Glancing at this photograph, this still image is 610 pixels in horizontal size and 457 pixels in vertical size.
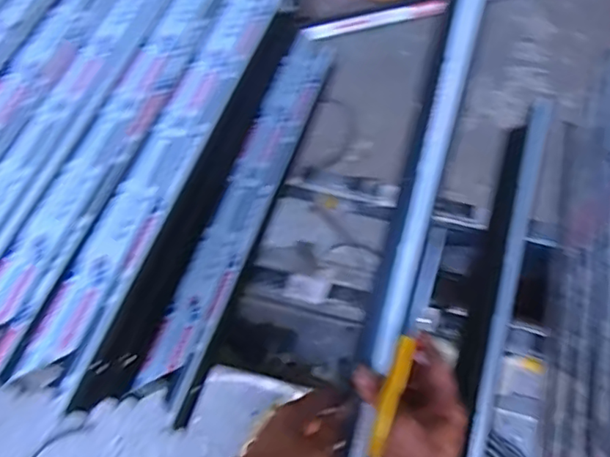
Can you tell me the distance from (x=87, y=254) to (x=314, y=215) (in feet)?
3.413

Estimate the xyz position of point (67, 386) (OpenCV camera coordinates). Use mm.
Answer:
(-223, 148, 561)

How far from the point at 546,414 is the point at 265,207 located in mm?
420

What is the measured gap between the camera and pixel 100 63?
0.713 metres

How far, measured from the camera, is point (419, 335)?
0.530 metres

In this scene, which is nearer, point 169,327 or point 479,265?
point 169,327

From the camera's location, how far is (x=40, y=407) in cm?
142.5

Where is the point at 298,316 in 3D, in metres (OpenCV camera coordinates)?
(-0.007, 0.123, 0.802)

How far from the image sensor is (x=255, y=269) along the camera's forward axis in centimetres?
79.3

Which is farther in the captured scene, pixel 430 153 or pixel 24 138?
pixel 24 138

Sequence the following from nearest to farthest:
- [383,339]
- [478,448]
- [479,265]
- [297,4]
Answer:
[383,339], [478,448], [479,265], [297,4]

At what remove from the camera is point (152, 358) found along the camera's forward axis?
0.675 meters

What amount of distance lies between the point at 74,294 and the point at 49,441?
0.993 meters

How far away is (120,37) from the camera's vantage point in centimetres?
73.1

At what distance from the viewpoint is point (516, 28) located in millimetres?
1842

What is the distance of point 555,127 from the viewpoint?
30.83 inches

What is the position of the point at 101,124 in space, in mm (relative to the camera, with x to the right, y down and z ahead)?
(-237, -124, 673)

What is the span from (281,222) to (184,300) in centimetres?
80.5

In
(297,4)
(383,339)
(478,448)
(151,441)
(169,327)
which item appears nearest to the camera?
(383,339)

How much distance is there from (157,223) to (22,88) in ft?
0.852

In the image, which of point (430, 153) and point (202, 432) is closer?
point (430, 153)

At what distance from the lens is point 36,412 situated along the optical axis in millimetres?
1429

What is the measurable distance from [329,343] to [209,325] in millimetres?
189
